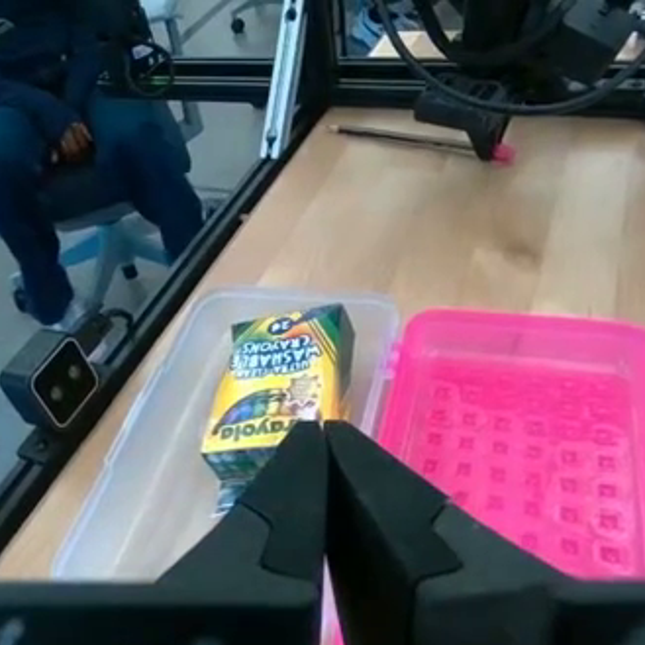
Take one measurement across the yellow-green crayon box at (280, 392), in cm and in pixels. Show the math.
Physical size ≈ 7.1 cm
Opposite edges: (221, 377), (344, 409)
Size in the image = √((344 − 221)² + (409 − 377)²) = 127 px
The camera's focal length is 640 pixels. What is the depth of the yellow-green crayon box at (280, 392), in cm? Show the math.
Depth = focal length × physical size / size in the image = 640 × 7.1 / 127 = 35.8 cm
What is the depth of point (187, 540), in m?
0.329
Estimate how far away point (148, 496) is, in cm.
35.3
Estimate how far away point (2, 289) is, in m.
1.939
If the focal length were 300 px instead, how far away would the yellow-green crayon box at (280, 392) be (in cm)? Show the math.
Depth = focal length × physical size / size in the image = 300 × 7.1 / 127 = 16.8 cm
